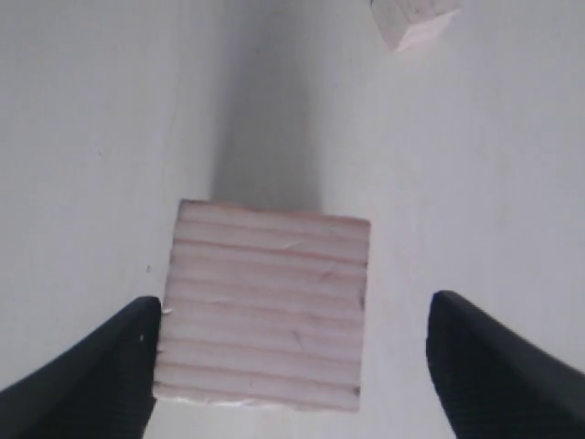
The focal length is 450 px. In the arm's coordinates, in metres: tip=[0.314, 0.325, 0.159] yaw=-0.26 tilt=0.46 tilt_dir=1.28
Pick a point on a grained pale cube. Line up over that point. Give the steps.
Grained pale cube: at (262, 324)
Going straight down, the gripper lands at: (296, 328)
Offset right in the picture ≈ -0.009 m
Offset up in the picture ≈ 0.003 m
Picture right, in the arm's axes = (cos(yaw), sin(yaw)) = (cos(-0.26), sin(-0.26)) = (0.966, -0.257)
Picture up, in the arm's axes = (-sin(yaw), cos(yaw)) = (0.257, 0.966)
Move = offset right × picture right + offset up × picture up = -0.009 × (0.966, -0.257) + 0.003 × (0.257, 0.966) = (-0.008, 0.005) m
New position = tip + move = (0.314, 0.325) + (-0.008, 0.005) = (0.306, 0.330) m
Distance to move = √((-0.008)² + 0.005²) = 0.009 m
Lined up to begin with (within 0.02 m)? 0.009 < 0.02, so yes
